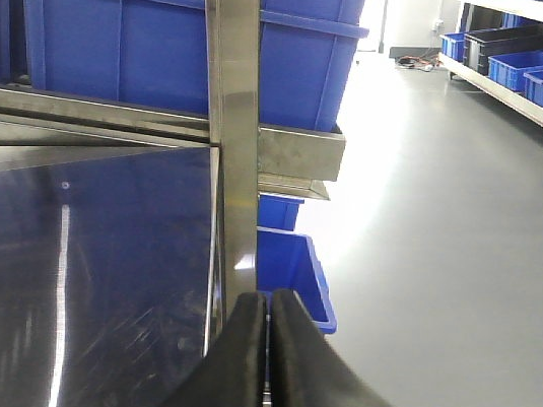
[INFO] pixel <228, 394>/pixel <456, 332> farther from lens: pixel <456, 332>
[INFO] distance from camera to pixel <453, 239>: 81 inches
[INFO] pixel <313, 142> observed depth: 29 inches
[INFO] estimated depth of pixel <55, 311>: 14 inches
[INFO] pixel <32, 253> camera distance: 16 inches
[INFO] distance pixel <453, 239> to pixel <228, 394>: 84 inches
